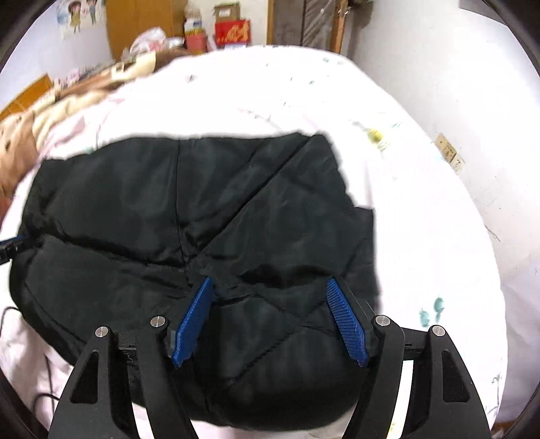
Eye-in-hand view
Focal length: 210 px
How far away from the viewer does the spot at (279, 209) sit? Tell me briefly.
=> Depth: 14.8 centimeters.
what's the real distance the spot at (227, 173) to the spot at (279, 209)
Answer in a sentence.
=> The distance is about 4.9 centimeters.
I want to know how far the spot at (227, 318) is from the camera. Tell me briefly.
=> 11.2 centimeters, roughly.
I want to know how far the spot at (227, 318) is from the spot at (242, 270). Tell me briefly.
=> Just about 3.2 centimeters.
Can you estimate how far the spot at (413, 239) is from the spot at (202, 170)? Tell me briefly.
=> Somewhere around 23.1 centimeters.
